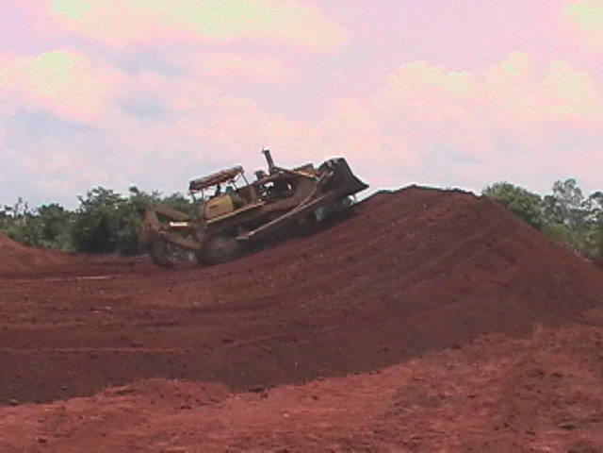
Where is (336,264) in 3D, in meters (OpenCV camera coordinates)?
(0.62, 0.67, 16.92)

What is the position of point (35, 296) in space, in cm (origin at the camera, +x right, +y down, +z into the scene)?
(-434, 114, 1572)

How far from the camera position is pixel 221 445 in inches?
327

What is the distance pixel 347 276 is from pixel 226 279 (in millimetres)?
2126

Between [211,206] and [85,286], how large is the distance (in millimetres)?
4693

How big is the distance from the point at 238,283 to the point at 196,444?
7.82m

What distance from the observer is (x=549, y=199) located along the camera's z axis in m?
38.1

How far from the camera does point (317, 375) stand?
11.7m

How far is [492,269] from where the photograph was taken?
16281 mm

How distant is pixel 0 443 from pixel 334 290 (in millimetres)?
7367

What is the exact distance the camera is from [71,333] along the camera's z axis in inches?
470

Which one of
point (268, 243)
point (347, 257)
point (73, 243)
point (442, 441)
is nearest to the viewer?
point (442, 441)

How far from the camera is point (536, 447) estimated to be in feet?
26.1

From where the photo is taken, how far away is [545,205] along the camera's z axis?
1323 inches

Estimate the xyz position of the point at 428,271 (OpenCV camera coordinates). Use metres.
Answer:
(2.08, 0.73, 15.82)

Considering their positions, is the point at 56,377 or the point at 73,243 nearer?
the point at 56,377

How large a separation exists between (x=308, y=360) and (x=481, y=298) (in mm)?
4026

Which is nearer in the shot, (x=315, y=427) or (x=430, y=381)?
(x=315, y=427)

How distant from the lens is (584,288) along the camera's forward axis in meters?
16.3

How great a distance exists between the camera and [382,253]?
675 inches

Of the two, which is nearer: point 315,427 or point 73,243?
point 315,427

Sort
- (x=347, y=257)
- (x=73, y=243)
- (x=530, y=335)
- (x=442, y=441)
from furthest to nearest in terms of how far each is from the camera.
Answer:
(x=73, y=243) > (x=347, y=257) > (x=530, y=335) > (x=442, y=441)

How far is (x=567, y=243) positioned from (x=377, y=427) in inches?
765
